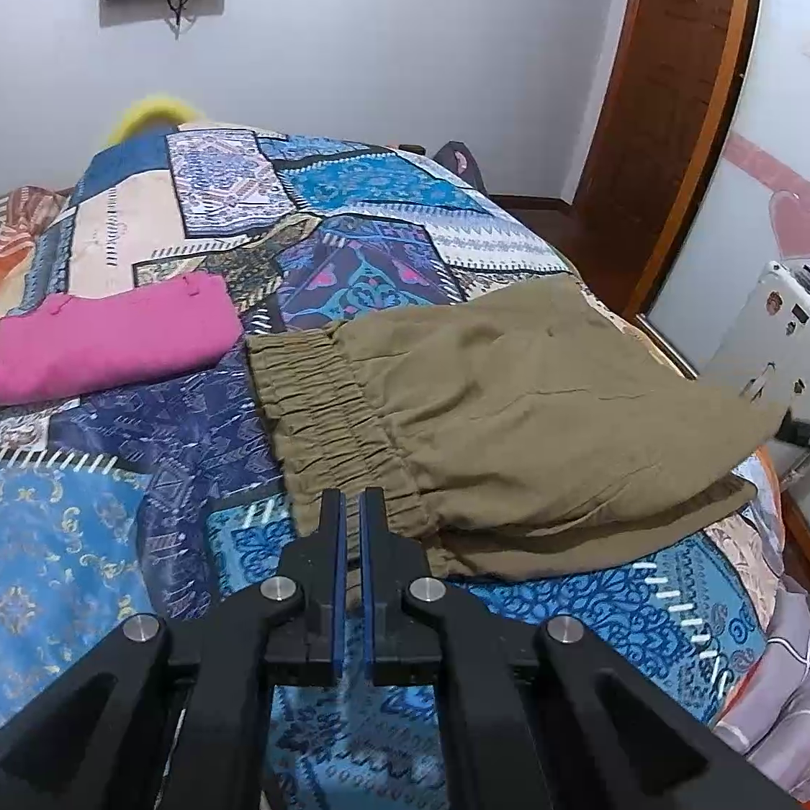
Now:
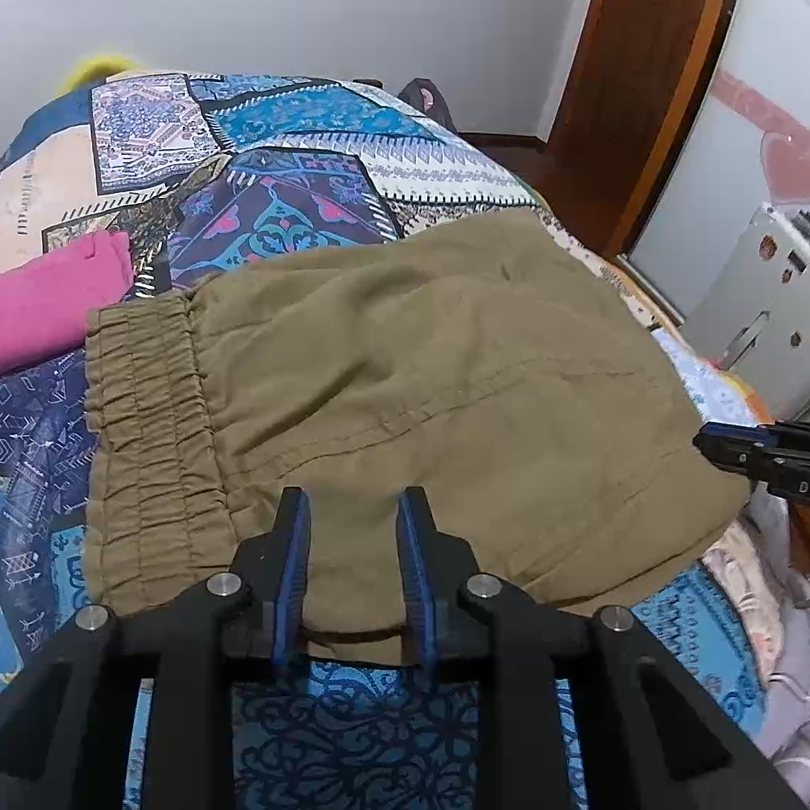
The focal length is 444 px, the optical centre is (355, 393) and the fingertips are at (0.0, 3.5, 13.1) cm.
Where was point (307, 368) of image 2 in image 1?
[439, 383]
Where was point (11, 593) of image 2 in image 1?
[155, 567]
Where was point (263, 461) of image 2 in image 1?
[423, 435]
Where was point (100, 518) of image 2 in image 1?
[300, 485]
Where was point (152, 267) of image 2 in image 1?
[266, 309]
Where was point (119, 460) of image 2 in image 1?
[300, 440]
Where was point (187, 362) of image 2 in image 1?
[346, 375]
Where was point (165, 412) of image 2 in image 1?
[334, 407]
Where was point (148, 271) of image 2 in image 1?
[263, 313]
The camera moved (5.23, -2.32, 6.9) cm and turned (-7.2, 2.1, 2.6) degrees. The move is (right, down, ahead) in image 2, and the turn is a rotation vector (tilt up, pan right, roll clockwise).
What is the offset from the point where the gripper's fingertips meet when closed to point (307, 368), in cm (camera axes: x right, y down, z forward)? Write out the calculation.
Same point in image 1: (439, 383)
Lens distortion: small
Without the rotation = (439, 383) rotated by (7.2, -2.1, -2.6) degrees = (421, 323)
Disparity in x = 421 - 307 = 114 px
Pixels from centre = 421 - 355 = 66 px
Depth = (focal length × move right - pixels from centre × move ahead) / disparity = (444 × 5.23 - 66 × 6.9) / 114 = (2322.12 - 455.4) / 114 = 1866.72 / 114 = 16.4 cm
Right of the camera = (x - centre x) × depth / focal length = (307 - 355) × 16.4 / 444 = -1.8 cm
Down from the camera = (y - centre y) × depth / focal length = (368 - 393) × 16.4 / 444 = -0.9 cm
Offset = (right, down, depth) - fingertips = (-1.8, -0.9, 16.4) - (0.0, 3.5, 13.1) = (-1.8, -4.4, 3.3) cm
Is that point where the fingertips would close? no
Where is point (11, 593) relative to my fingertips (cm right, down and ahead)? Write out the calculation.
Same point in image 1: (155, 567)
Lens distortion: too large to triangulate
Depth by eye ≈ 14.8 cm
Right of the camera ≈ -16.4 cm
Down from the camera ≈ 9.6 cm
Offset = (right, down, depth) - fingertips = (-16.4, 9.6, 14.8) - (0.0, 3.5, 13.1) = (-16.4, 6.1, 1.7) cm
Is that point where the fingertips would close? no
